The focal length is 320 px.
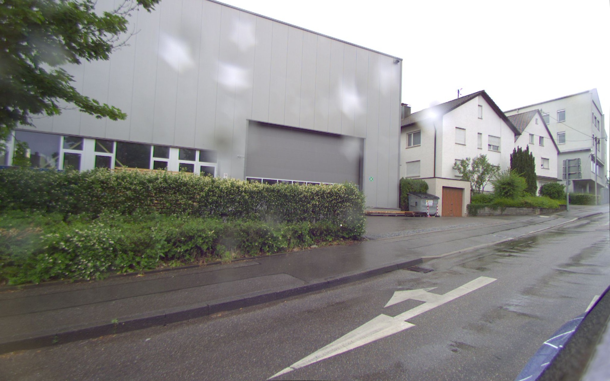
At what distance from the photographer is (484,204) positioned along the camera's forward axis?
76.1 feet

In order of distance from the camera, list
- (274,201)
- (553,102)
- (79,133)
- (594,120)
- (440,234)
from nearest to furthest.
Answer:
(274,201) < (440,234) < (79,133) < (594,120) < (553,102)

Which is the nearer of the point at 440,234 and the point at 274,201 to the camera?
the point at 274,201

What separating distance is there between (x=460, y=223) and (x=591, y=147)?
44.5m

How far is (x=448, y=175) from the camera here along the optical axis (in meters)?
26.6

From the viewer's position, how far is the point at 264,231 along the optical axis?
6.97 metres

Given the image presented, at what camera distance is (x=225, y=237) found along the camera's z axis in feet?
21.8

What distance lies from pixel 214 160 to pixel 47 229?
465 inches

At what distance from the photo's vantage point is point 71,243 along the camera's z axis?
5058 millimetres

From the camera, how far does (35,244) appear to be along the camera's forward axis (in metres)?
4.90

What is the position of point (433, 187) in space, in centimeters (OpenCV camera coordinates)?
(964, 7, 2289)

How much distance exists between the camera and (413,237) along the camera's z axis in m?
9.77

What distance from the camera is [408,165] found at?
3023 centimetres

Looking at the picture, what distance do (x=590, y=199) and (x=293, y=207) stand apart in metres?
49.2

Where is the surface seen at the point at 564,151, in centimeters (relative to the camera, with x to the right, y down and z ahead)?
(3899, -508, 4673)

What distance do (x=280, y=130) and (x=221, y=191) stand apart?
39.2ft

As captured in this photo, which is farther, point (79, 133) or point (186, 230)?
point (79, 133)

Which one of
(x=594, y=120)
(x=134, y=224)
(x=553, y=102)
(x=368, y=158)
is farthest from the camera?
(x=553, y=102)

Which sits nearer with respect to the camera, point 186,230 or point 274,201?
point 186,230

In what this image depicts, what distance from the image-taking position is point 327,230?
8426 mm

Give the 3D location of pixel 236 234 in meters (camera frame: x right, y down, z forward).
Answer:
(-1.39, 0.99, 6.79)

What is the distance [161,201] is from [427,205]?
1843 cm

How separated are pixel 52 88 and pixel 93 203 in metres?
2.34
